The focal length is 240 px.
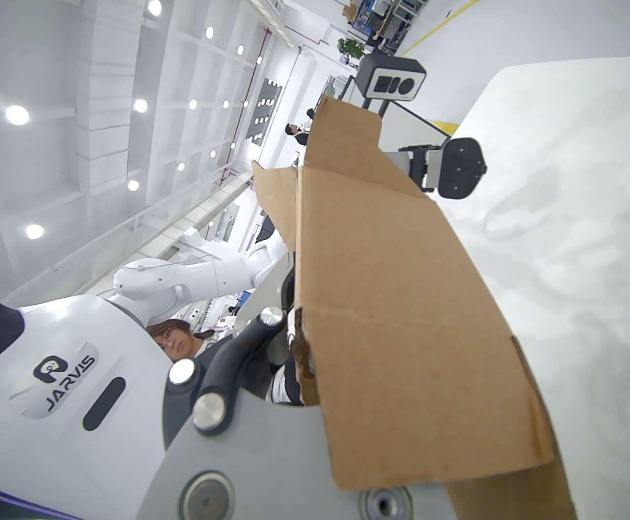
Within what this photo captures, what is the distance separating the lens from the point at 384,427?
0.171 feet

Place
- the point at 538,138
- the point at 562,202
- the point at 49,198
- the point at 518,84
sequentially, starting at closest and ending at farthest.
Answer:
the point at 562,202, the point at 538,138, the point at 518,84, the point at 49,198

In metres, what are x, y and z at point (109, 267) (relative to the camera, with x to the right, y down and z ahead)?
(-4.063, 0.428, 4.634)

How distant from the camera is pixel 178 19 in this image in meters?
3.640

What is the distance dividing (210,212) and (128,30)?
12.486ft

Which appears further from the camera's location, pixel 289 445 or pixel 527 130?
pixel 527 130

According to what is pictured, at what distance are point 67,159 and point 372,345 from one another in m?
5.145

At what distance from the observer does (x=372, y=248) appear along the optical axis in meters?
0.083

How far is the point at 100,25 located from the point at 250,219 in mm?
3997

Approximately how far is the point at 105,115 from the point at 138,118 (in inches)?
26.07

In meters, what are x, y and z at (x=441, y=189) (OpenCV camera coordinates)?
(0.141, -0.061, 0.244)

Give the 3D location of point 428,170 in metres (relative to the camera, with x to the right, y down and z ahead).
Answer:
(0.130, -0.082, 0.248)

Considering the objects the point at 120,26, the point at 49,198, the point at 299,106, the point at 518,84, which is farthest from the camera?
the point at 299,106

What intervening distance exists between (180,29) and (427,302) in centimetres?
568.9

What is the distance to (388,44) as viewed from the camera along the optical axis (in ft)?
11.924

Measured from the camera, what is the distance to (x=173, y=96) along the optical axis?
175.49 inches

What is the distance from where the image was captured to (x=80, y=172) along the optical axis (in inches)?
143.08

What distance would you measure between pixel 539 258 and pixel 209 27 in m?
6.195

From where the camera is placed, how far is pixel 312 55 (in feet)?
17.349

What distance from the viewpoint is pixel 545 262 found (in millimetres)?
239

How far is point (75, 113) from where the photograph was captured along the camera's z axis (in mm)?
3177

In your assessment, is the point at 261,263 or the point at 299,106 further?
the point at 299,106

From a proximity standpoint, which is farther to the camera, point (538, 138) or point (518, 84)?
point (518, 84)
